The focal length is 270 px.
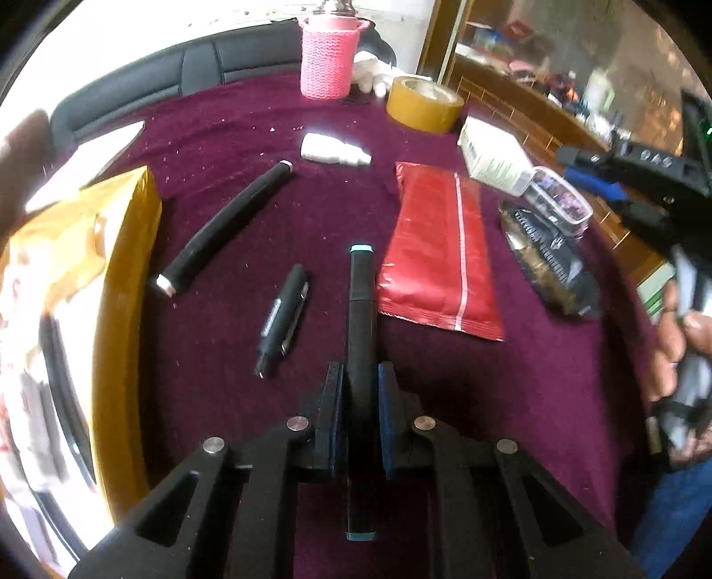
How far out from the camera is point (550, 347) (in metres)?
0.164

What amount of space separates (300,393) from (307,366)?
15 millimetres

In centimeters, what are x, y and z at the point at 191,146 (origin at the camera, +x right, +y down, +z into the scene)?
(-18.8, -17.5, 23.0)

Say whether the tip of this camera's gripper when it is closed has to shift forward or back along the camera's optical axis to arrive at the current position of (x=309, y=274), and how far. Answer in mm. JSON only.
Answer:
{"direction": "forward", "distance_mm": 36}

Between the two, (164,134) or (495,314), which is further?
(164,134)

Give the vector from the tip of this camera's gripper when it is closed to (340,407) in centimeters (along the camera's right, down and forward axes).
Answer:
(-0.6, 0.2, -4.0)

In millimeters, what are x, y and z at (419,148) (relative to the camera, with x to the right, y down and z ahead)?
(72, -176, 274)

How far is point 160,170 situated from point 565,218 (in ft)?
1.430

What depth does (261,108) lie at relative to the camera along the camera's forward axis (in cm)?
28.8

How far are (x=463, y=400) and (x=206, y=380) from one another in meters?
0.140

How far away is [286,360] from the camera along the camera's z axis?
0.451 feet

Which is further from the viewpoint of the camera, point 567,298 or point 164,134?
point 164,134

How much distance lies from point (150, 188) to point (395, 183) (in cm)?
20.9

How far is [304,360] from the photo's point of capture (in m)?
0.139

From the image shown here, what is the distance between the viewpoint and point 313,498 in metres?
0.104

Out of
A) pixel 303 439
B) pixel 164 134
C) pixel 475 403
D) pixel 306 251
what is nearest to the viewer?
pixel 303 439

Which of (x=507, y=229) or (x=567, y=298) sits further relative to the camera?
(x=507, y=229)

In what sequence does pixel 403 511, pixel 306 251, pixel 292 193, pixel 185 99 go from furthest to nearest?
pixel 185 99
pixel 292 193
pixel 306 251
pixel 403 511

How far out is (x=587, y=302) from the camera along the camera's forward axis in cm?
14.8

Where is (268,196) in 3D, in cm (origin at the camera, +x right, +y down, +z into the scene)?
(-7.0, -8.3, 19.5)

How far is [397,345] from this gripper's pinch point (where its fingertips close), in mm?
32

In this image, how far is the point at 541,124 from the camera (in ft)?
2.012

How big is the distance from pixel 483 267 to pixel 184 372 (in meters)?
0.188

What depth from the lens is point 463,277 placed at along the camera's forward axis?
0.511 feet

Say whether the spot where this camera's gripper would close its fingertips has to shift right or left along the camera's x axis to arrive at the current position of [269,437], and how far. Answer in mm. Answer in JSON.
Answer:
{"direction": "left", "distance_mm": 25}

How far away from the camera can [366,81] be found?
13.42 inches
